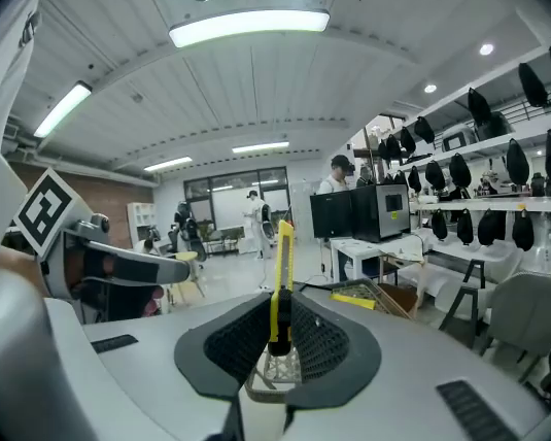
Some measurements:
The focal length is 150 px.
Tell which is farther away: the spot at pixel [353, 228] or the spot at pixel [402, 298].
the spot at pixel [353, 228]

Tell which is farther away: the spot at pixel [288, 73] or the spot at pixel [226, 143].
the spot at pixel [226, 143]

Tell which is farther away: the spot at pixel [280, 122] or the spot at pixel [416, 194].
the spot at pixel [280, 122]

